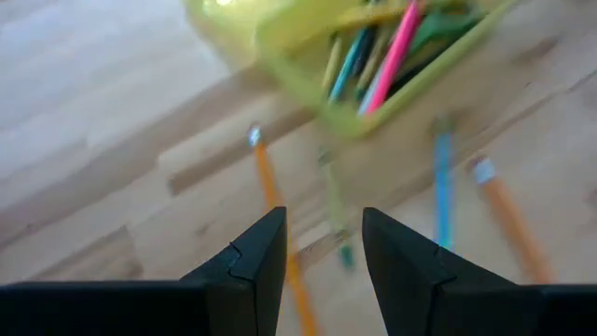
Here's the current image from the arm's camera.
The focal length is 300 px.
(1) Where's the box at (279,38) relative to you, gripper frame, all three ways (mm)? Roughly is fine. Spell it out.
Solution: Thirty-two millimetres to the left, seventy-five millimetres up and two hundred twenty millimetres forward
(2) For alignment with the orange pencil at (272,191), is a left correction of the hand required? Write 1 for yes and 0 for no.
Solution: 1
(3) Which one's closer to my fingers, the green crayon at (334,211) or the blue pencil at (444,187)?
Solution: The green crayon
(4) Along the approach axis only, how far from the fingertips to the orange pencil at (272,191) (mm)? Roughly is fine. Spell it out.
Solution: One hundred twelve millimetres
